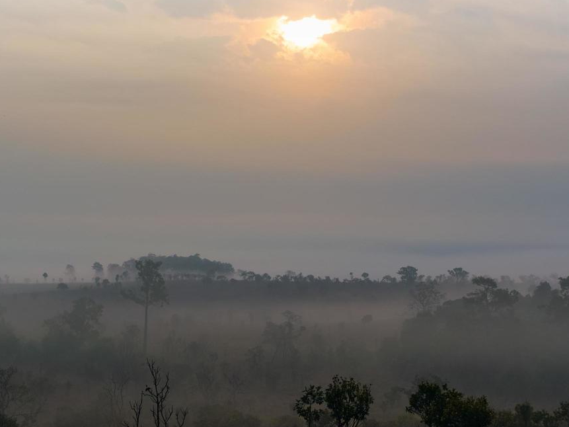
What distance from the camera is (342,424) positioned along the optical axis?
142 feet

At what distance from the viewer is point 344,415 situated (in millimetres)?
41694

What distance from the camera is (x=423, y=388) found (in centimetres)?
4599

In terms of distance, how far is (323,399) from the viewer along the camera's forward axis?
44056 millimetres

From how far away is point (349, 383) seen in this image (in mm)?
43091

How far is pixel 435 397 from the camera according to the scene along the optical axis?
46166 mm
